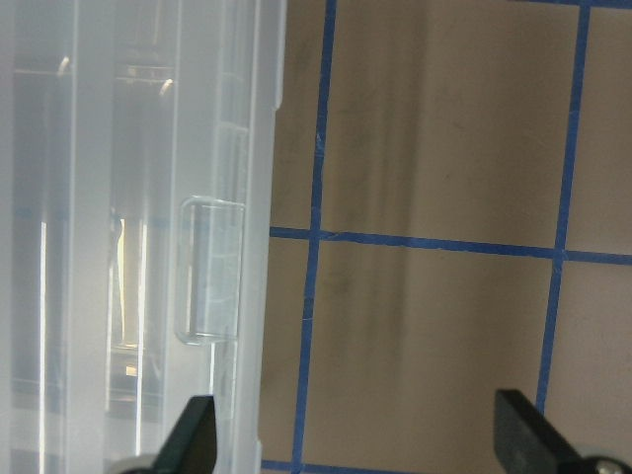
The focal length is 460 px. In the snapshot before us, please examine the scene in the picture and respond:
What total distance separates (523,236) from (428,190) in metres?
0.103

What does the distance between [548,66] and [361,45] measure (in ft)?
0.575

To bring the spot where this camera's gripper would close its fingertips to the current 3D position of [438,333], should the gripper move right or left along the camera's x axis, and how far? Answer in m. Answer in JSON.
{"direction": "right", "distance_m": 0.107}

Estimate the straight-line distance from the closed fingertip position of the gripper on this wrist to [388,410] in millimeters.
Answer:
324

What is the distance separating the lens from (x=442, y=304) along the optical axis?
448mm

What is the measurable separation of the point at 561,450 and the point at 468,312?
13.77 inches

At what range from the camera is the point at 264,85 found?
294 mm

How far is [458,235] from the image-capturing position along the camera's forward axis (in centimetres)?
44.2

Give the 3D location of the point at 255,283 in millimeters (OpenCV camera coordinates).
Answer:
(-40, 30, 294)

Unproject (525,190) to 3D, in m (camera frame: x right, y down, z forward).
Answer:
(0.198, -0.045, 0.438)

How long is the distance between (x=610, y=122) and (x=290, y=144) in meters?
0.302

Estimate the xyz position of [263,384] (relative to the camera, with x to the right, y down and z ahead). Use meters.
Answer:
(-0.055, 0.147, 0.458)

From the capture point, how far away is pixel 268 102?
29.4 cm

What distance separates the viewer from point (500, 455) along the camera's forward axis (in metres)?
0.141

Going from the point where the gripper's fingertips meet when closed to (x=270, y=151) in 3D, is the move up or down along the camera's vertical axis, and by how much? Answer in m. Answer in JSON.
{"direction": "up", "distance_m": 0.113}

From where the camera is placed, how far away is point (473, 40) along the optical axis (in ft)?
1.402

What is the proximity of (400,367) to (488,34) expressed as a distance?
0.329 m

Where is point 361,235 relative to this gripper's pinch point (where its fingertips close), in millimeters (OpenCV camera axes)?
(31, -59, 284)

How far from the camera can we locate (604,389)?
1.479 ft

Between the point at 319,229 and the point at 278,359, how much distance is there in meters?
0.136

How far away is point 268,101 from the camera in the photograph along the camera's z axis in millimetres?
294

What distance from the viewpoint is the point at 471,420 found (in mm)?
457
